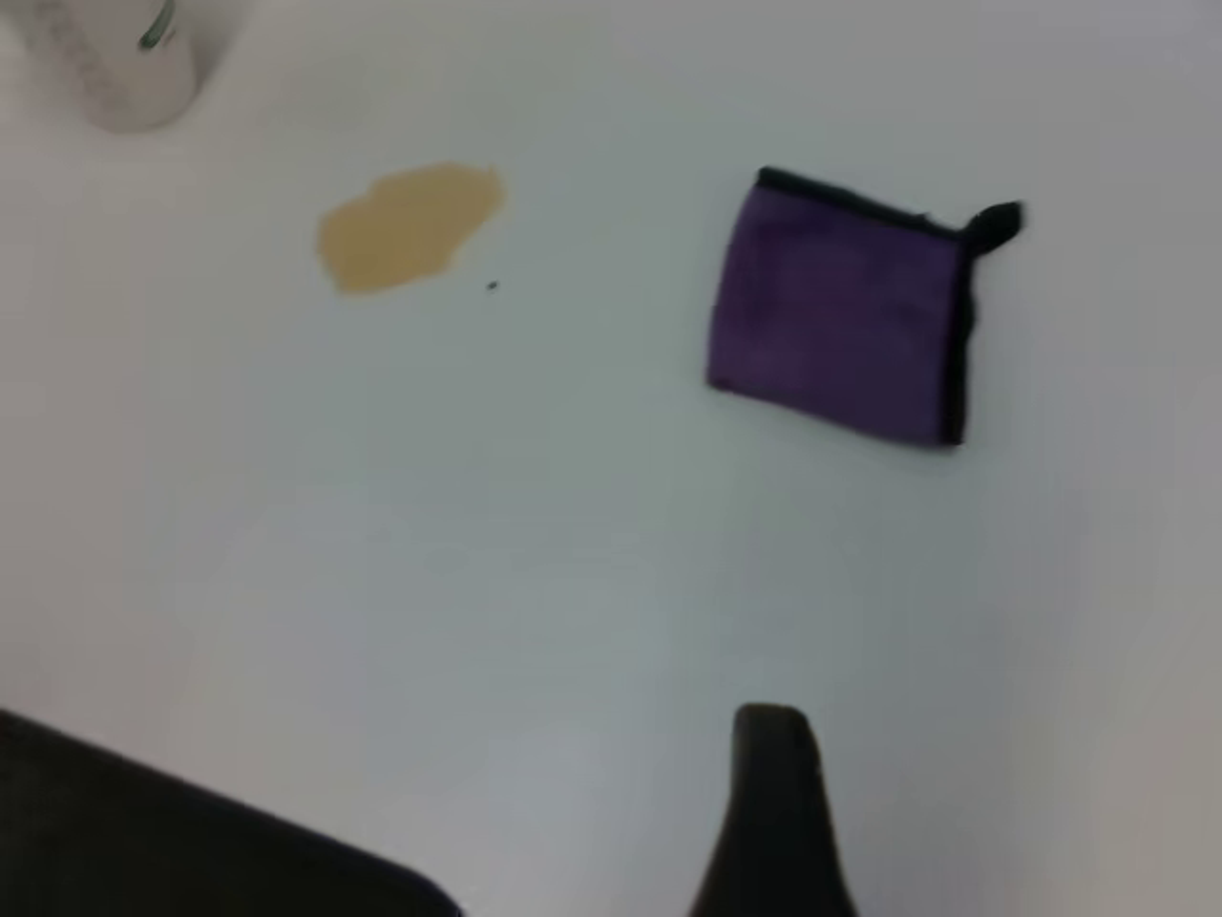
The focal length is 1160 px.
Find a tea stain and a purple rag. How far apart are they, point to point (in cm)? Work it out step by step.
Tea stain: at (407, 226), depth ≈ 53.0 cm
Purple rag: at (841, 316), depth ≈ 50.4 cm
Offset in the image plane ≈ 19.7 cm
Depth offset = 53.0 - 50.4 = 2.6 cm
Distance = √(offset in the image plane² + depth offset²) = √(19.7² + 2.6²) = 19.9 cm
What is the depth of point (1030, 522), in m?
0.48
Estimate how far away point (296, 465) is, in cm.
48.2
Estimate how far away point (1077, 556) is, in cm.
47.5
